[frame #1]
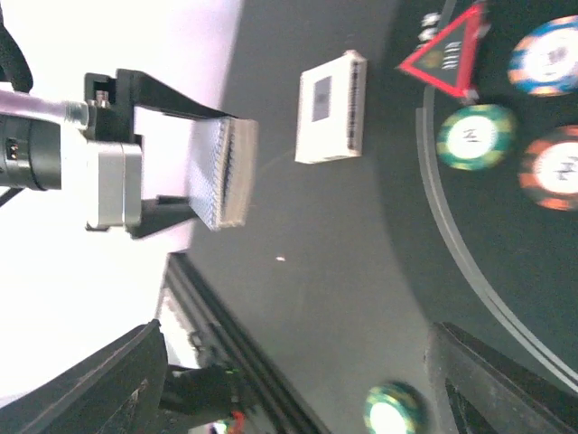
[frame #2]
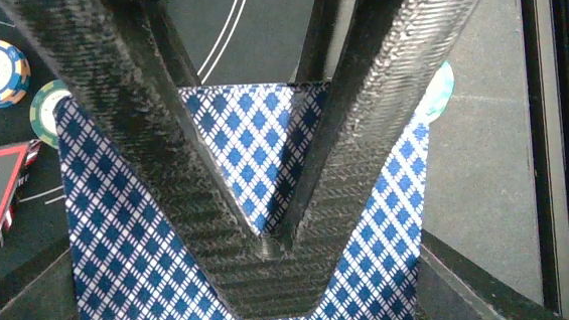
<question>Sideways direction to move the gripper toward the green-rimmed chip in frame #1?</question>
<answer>right</answer>
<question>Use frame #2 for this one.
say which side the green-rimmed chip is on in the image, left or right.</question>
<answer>left</answer>
